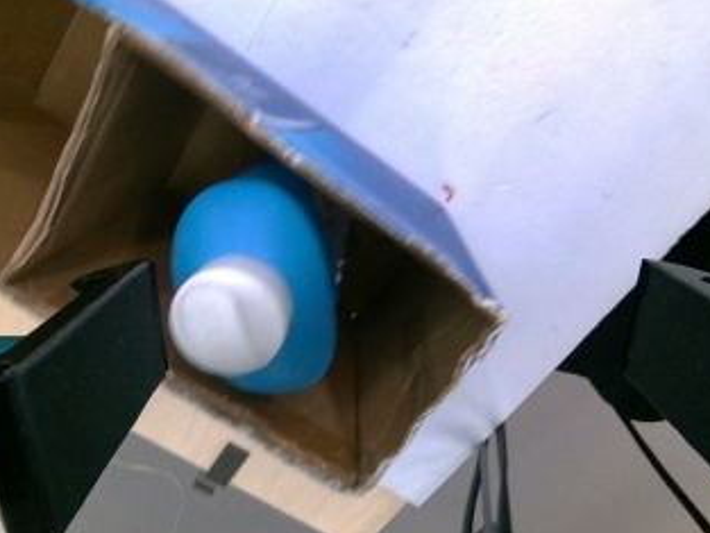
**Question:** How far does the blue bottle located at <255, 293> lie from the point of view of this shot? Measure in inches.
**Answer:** Somewhere near 5.2 inches.

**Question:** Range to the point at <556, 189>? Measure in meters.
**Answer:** Estimated at 0.317 meters.

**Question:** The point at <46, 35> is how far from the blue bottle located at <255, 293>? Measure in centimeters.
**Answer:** I get 25.4 centimeters.

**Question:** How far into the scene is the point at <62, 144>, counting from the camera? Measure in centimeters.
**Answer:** It's 28.4 centimeters away.

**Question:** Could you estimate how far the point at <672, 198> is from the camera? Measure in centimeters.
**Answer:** Depth: 31.9 centimeters.

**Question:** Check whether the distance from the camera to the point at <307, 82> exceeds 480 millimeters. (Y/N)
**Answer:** N

